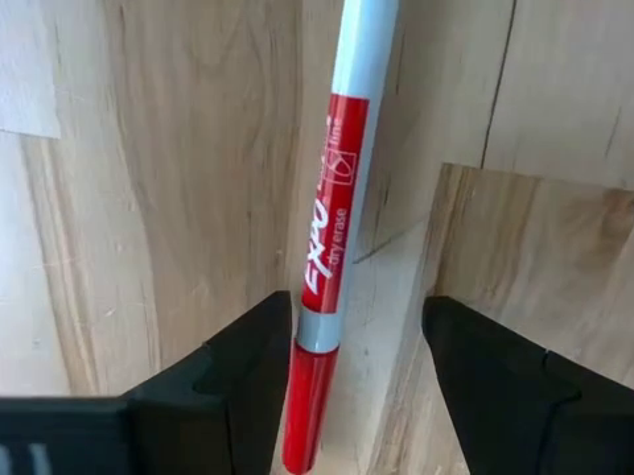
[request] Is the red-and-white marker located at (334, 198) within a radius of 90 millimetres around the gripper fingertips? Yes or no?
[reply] Yes
